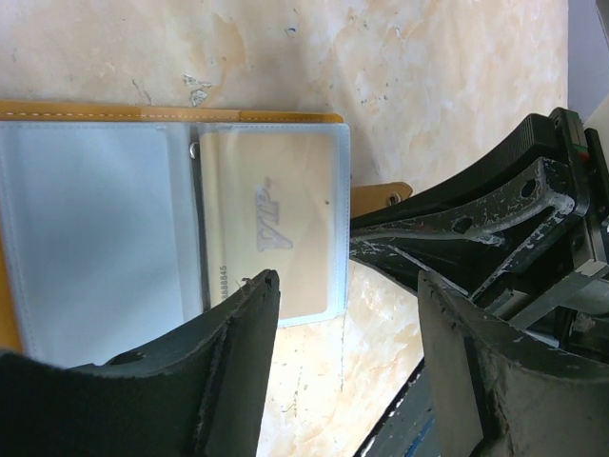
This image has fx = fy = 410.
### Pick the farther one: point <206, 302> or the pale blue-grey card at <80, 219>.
point <206, 302>

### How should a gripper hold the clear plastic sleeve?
Gently by its edge, without creasing it

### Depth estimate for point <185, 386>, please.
2.7 inches

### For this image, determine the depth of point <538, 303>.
6.7 inches

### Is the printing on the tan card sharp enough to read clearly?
No, it's too faint and blurry

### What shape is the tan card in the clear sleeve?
A rectangle

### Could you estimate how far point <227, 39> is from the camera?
6.8 inches

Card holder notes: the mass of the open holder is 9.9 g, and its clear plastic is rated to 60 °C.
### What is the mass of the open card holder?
The open card holder has a mass of 9.9 g.

